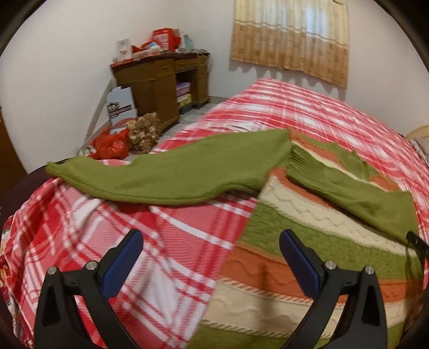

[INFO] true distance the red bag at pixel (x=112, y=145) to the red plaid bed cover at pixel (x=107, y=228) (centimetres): 123.7
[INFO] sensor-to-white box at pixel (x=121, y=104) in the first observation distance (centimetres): 125.5
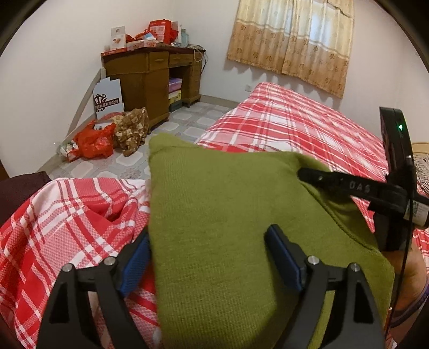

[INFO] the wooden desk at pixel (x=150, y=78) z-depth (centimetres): 101.3
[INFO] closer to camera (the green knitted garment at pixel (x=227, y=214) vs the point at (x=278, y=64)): green knitted garment at pixel (x=227, y=214)
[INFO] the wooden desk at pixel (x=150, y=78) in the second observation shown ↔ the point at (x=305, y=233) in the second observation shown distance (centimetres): 133.8
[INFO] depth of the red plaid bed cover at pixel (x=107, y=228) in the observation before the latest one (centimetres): 14.9
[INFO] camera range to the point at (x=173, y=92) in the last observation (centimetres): 148.0
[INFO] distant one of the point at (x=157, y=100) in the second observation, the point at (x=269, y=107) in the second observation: point at (x=157, y=100) in the second observation
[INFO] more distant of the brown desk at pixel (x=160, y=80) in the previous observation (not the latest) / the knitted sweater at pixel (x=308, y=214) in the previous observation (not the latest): brown desk
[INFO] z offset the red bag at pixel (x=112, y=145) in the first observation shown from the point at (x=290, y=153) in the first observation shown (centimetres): 91.0
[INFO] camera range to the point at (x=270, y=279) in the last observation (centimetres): 8.6
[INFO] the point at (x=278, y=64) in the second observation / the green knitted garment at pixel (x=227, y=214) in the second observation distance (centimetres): 195.8
